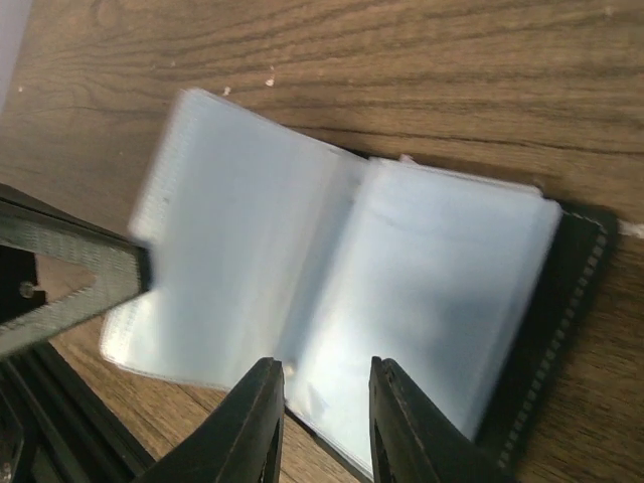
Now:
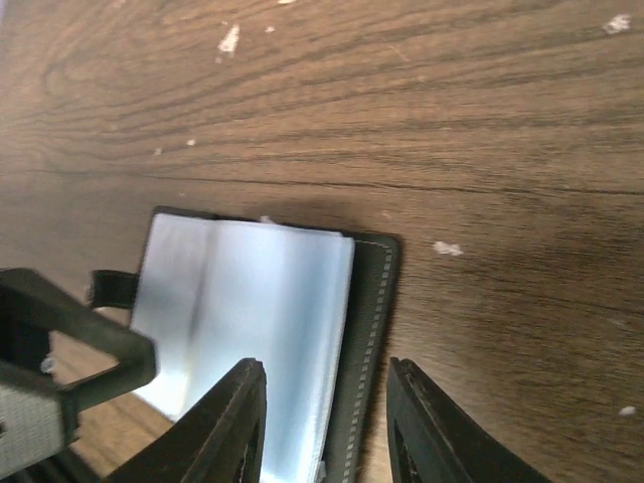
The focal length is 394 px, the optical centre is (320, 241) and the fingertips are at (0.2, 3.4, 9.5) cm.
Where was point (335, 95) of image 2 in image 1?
[473, 31]
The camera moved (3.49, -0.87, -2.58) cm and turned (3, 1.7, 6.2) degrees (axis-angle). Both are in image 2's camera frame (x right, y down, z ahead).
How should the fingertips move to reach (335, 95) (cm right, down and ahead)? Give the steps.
In image 1: (473, 31)
Lens distortion: small
Without the rotation = (473, 31) rotated by (-3, -1.7, -6.2) degrees = (434, 45)
Shift in x = 434 - 335 = 99 px
Pixels from centre = 434 - 320 = 114 px
Depth = (focal length × move right - pixels from centre × move ahead) / shift = (394 × 3.49 - 114 × (-2.58)) / 99 = (1375.06 - (-294.12)) / 99 = 1669.18 / 99 = 16.9 cm
Right of the camera = (x - centre x) × depth / focal length = (335 - 320) × 16.9 / 394 = 0.6 cm
Down from the camera = (y - centre y) × depth / focal length = (95 - 241) × 16.9 / 394 = -6.3 cm
From the fingertips = (right, down, depth) - fingertips = (0.6, -6.3, 16.9) - (0.2, 3.4, 9.5) = (0.4, -9.7, 7.4) cm
Would the fingertips close on that exact spot? no
